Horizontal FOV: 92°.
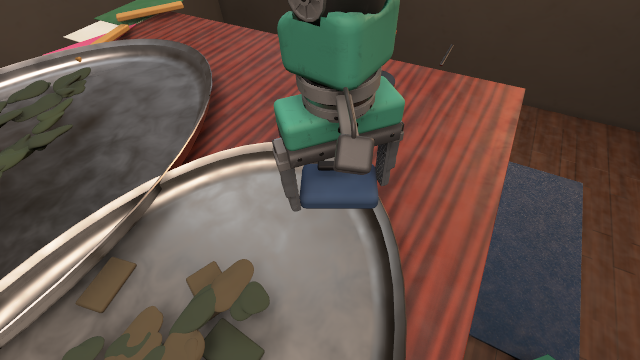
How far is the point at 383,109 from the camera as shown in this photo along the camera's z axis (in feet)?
0.872

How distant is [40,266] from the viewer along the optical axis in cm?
48.0

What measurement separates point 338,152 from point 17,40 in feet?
7.209

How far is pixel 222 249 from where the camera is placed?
1.674 ft

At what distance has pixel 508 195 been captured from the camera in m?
1.465

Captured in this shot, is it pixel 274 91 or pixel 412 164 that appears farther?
pixel 274 91

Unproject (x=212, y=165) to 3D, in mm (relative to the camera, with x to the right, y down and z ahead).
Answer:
(-211, -29, 606)

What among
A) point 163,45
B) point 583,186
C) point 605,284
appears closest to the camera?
point 163,45

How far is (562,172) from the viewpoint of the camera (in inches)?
61.50

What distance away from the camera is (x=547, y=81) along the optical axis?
5.850ft

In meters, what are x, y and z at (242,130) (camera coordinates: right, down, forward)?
(-0.181, -0.116, 0.719)

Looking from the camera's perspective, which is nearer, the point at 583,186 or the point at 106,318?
the point at 106,318

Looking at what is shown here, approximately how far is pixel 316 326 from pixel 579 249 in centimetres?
137.0

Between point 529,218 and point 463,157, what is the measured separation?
1009 mm

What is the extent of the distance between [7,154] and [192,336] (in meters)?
0.512

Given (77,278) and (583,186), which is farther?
(583,186)

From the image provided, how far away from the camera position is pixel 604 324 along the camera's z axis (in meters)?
1.097

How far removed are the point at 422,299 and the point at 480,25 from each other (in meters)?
1.848

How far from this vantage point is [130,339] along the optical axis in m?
0.385

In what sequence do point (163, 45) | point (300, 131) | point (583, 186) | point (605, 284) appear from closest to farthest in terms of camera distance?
point (300, 131) < point (163, 45) < point (605, 284) < point (583, 186)

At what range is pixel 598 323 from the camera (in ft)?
3.608

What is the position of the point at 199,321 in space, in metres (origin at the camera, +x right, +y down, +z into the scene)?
(-0.155, 0.182, 0.396)

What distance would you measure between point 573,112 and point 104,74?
7.637 feet
